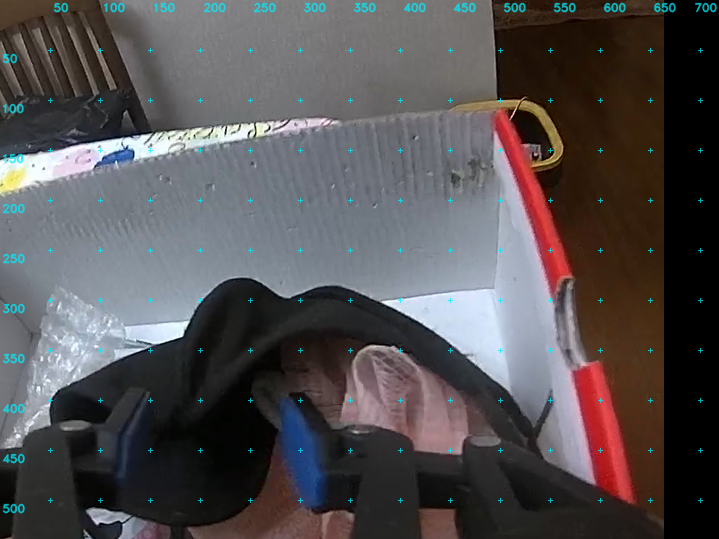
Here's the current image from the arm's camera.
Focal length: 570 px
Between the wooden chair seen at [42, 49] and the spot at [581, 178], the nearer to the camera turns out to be the wooden chair seen at [42, 49].
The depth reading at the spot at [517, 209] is 19 cm.
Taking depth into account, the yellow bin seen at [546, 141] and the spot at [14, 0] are 107 cm apart.
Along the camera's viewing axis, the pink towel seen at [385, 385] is 15 cm out.
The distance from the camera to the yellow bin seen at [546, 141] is 106 cm.
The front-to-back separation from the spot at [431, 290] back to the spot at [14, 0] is 61 cm.
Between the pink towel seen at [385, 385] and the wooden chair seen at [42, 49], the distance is 113 cm.
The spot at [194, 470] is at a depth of 15 cm.
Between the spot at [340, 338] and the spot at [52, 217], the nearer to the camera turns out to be the spot at [340, 338].
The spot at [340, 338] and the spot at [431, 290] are 12 cm apart.
